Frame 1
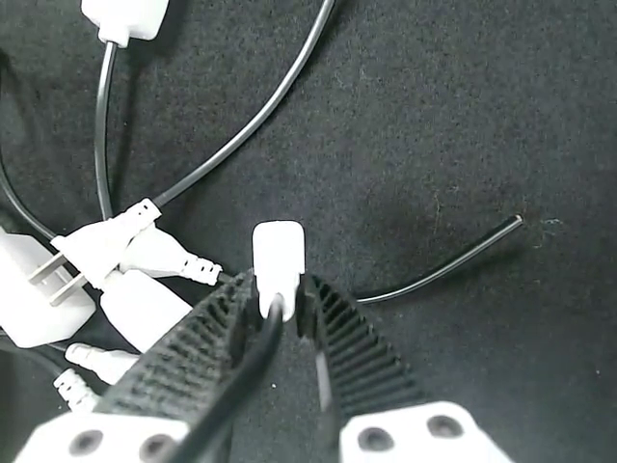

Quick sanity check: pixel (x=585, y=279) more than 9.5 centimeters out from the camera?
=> Yes
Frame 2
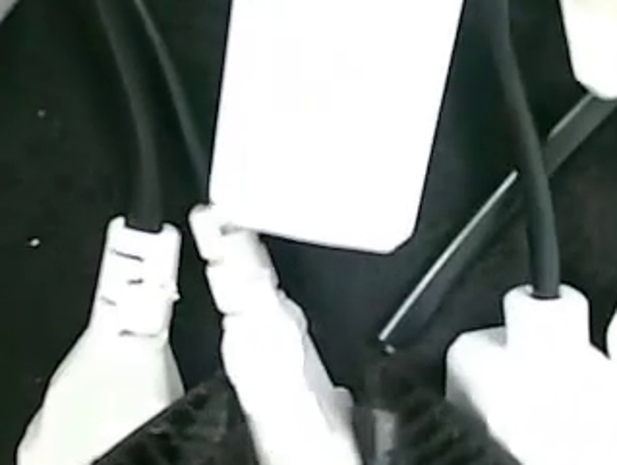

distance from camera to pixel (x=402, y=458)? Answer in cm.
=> About 10.8 centimeters
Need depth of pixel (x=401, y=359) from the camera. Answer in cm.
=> About 12.8 centimeters
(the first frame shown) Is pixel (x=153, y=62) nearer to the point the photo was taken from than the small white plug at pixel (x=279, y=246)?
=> No
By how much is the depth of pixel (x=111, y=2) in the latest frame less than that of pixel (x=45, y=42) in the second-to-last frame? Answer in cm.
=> 9.2 centimeters
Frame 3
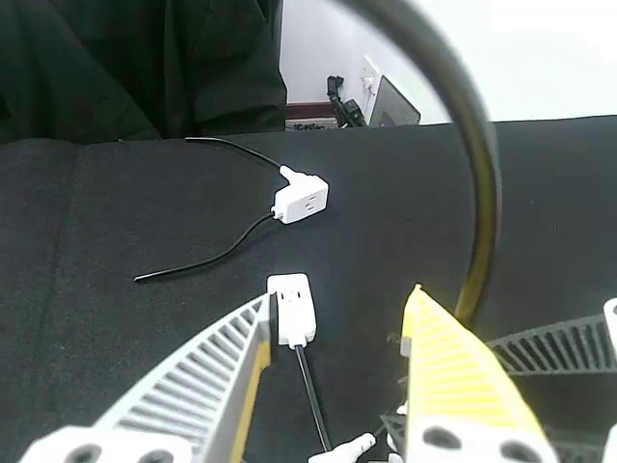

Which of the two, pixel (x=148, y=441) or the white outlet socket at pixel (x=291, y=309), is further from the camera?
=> The white outlet socket at pixel (x=291, y=309)
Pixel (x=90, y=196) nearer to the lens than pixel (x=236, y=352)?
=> No
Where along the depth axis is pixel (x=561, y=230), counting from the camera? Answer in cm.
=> About 38.3 centimeters
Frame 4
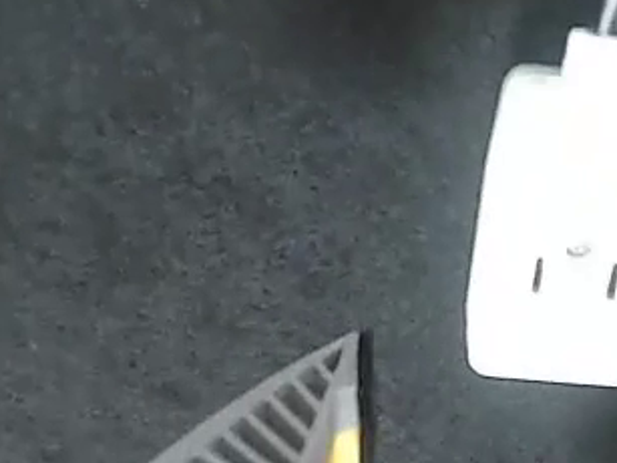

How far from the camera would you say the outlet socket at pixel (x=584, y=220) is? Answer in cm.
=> About 13.8 centimeters
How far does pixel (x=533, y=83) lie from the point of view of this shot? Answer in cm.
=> About 13.8 centimeters
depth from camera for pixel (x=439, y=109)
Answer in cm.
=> About 15.1 centimeters
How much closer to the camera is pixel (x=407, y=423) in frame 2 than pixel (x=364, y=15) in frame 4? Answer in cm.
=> 3.4 centimeters
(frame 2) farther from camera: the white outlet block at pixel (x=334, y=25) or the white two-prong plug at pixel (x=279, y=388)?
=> The white two-prong plug
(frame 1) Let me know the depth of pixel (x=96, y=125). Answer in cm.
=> About 19.1 centimeters
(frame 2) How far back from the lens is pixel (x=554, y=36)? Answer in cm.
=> About 11.2 centimeters
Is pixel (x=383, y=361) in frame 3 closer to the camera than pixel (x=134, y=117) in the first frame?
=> No
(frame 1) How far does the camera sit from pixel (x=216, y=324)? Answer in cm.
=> About 10.5 centimeters
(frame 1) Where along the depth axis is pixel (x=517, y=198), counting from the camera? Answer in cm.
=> About 17.5 centimeters
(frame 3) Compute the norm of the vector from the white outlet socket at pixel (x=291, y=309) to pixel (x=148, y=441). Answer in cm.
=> About 22.8 centimeters
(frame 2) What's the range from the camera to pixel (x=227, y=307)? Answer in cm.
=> About 11.4 centimeters
